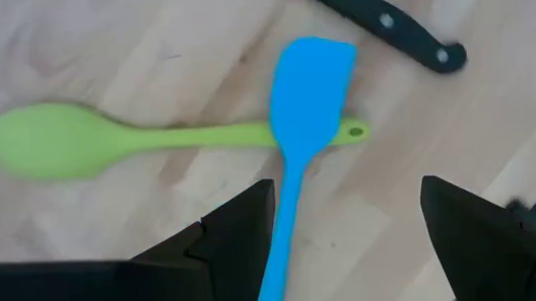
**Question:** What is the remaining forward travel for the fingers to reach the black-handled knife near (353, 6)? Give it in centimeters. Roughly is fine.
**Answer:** 9cm along the approach axis.

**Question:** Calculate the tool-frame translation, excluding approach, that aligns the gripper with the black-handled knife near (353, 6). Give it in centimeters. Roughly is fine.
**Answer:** It's 1cm to the right and 6cm up in the gripper's frame.

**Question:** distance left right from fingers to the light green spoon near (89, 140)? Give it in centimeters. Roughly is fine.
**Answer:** Just about 13cm to the left.

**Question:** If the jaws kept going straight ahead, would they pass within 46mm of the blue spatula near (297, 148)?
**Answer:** Yes.

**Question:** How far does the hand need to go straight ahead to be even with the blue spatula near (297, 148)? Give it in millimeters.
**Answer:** 73mm along the approach axis.

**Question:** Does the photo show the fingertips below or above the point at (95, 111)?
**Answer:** In the photo, the fingertips are below the point at (95, 111).

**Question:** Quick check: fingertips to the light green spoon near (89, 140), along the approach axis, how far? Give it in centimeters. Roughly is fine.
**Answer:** 7cm in the pointing direction.

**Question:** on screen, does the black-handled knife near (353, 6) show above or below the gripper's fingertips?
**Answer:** The black-handled knife near (353, 6) appears above the gripper's fingertips in the shot.

